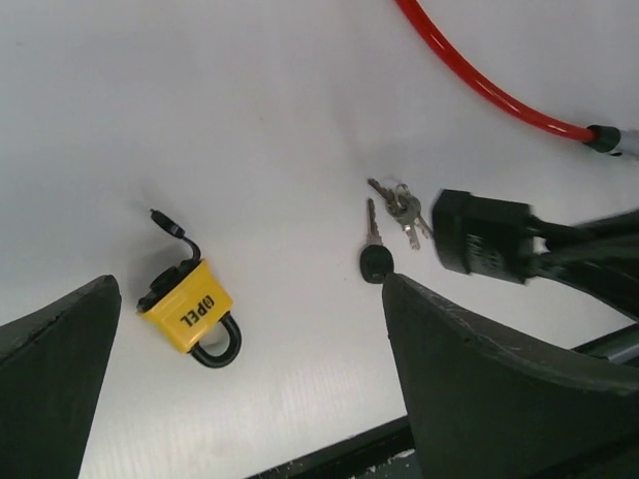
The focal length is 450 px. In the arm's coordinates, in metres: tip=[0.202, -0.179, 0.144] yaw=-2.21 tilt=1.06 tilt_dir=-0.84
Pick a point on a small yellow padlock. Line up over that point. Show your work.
Small yellow padlock: pixel (186, 304)
Where the gripper would land: (187, 289)
Error right in the image ≈ 0.000 m
Error up in the image ≈ -0.008 m
Image right, in the arm's axes = (cos(yaw), sin(yaw)) = (cos(-2.21), sin(-2.21)) = (-0.597, -0.803)
Image up, in the arm's axes = (-sin(yaw), cos(yaw)) = (0.803, -0.597)
Move = error right * image right + error up * image up = 0.000 * (-0.597, -0.803) + (-0.008) * (0.803, -0.597) = (-0.006, 0.005) m
Goal = tip + move = (0.202, -0.179) + (-0.006, 0.005) = (0.196, -0.174) m
Distance to move = sqrt((-0.006)^2 + 0.005^2) = 0.008 m
Lined up before moving (within 0.02 m)? 0.008 < 0.02, so yes
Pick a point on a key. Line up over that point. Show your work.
Key: pixel (375, 259)
Where the gripper would land: (187, 289)
Error right in the image ≈ 0.141 m
Error up in the image ≈ 0.023 m
Image right, in the arm's axes = (cos(yaw), sin(yaw)) = (cos(-2.21), sin(-2.21)) = (-0.597, -0.803)
Image up, in the arm's axes = (-sin(yaw), cos(yaw)) = (0.803, -0.597)
Move = error right * image right + error up * image up = 0.141 * (-0.597, -0.803) + 0.023 * (0.803, -0.597) = (-0.066, -0.127) m
Goal = tip + move = (0.202, -0.179) + (-0.066, -0.127) = (0.136, -0.306) m
Distance to move = sqrt((-0.066)^2 + (-0.127)^2) = 0.143 m
Lined up before moving (within 0.02 m)? 0.143 >= 0.02, so no
